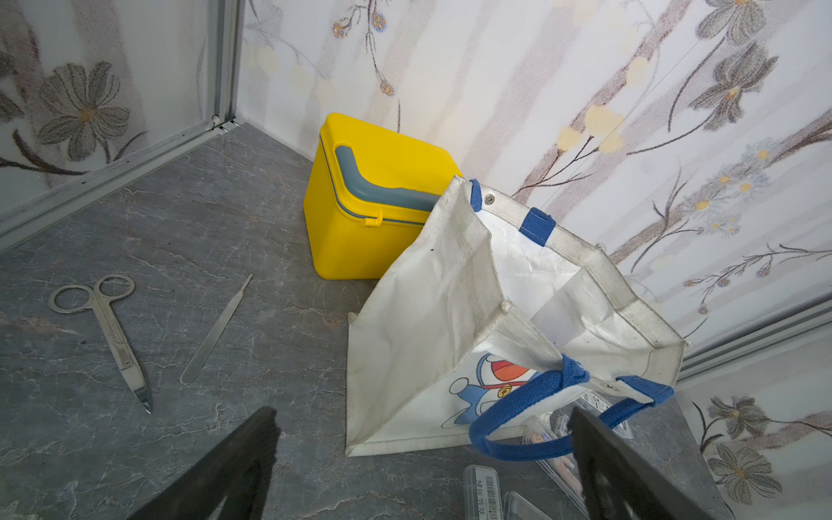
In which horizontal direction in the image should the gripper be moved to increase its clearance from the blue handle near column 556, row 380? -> left
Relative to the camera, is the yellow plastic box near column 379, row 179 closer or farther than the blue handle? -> farther
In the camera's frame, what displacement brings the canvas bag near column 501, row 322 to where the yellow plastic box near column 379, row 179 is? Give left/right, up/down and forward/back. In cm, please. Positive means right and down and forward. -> (-9.6, -11.8, 14.9)
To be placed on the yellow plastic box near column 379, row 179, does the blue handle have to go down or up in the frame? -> up
